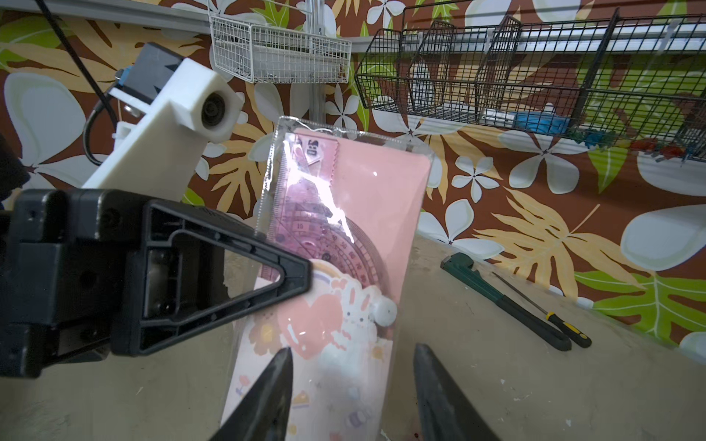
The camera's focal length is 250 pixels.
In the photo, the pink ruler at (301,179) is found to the left of the gripper.
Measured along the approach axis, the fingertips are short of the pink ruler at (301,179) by 2.5 in.
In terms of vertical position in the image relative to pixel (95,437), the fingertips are further up.
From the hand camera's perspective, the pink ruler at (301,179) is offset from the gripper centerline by 1.8 in up.
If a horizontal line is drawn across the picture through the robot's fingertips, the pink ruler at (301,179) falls above it.
